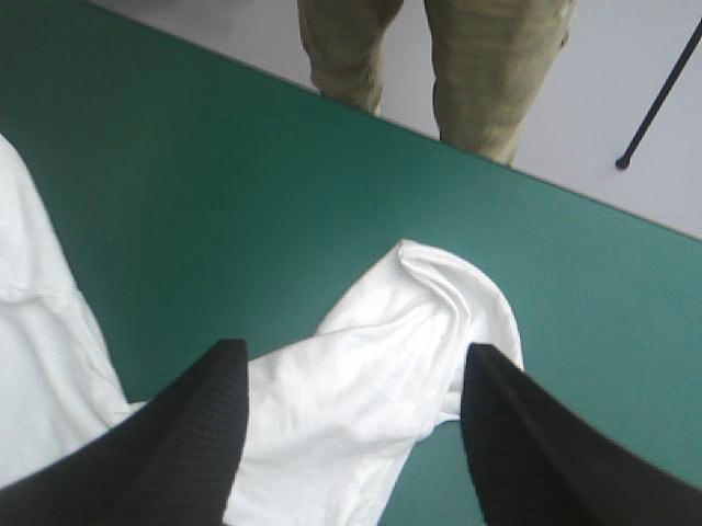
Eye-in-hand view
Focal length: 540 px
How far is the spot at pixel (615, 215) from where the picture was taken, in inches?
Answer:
Close to 18.2 in.
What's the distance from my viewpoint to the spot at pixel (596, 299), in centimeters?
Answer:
Close to 43.0 cm.
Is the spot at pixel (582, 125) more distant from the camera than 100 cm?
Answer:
Yes.
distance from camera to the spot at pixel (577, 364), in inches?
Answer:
Looks like 16.1 in.
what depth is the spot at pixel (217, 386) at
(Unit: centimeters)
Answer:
It's roughly 9.7 cm from the lens.
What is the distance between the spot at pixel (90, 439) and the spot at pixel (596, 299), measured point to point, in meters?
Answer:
roughly 0.387 m
